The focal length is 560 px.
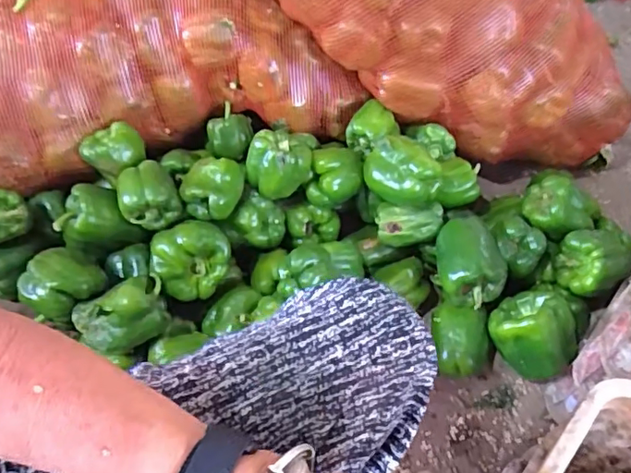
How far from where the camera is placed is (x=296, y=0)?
0.781 m

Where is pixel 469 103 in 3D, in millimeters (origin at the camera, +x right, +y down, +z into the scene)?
(229, -197, 824)

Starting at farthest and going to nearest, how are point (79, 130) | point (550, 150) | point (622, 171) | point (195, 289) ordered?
1. point (622, 171)
2. point (550, 150)
3. point (79, 130)
4. point (195, 289)

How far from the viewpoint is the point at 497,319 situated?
0.747m

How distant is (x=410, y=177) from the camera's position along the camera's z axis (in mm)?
755

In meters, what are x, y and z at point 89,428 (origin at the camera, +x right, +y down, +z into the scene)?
(-0.113, 0.096, 0.285)

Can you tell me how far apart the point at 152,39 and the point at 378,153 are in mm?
371

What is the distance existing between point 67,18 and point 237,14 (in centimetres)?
23.6

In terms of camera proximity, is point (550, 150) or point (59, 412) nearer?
point (59, 412)

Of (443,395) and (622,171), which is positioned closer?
(443,395)

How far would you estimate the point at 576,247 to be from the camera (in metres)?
0.750

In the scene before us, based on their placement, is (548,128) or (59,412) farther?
(548,128)

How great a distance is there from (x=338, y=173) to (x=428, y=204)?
0.134m

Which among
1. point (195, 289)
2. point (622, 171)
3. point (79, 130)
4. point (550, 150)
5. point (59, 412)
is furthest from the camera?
point (622, 171)

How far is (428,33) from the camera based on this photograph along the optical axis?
74.0 cm

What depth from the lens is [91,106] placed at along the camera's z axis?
0.829 m

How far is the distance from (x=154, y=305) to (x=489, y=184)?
1.959 ft

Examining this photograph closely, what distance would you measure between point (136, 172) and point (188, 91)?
172 millimetres

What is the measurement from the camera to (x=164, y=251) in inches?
28.99

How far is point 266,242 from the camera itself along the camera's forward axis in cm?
80.2

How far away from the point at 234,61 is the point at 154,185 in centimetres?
22.6

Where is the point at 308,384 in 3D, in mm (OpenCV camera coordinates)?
(-5, 101, 381)

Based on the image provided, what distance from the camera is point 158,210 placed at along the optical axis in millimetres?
748
